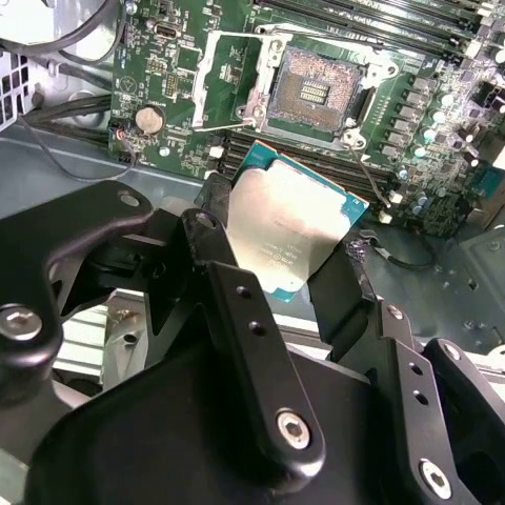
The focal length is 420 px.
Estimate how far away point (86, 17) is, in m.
0.289
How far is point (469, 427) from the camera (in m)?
0.097
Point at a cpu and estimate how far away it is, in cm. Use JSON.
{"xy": [289, 216], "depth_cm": 14.0}
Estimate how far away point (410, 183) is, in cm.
34.1
